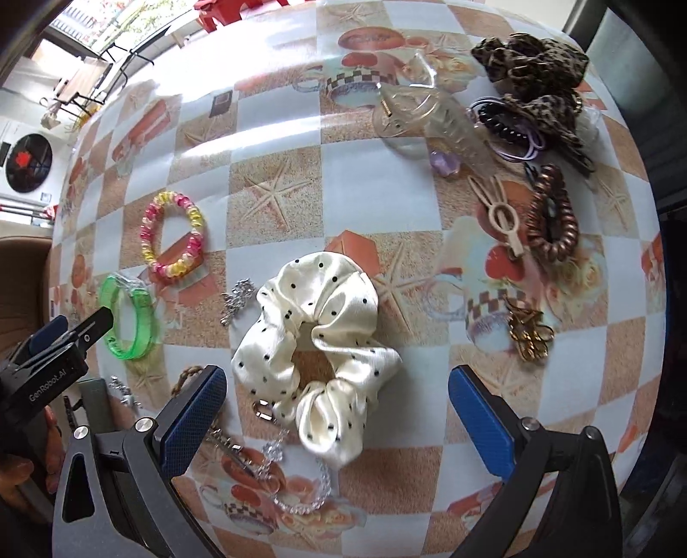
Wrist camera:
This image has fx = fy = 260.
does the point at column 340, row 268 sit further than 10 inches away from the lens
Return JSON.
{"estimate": false}
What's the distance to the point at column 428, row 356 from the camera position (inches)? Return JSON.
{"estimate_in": 5.4}
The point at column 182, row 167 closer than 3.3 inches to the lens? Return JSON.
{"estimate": false}
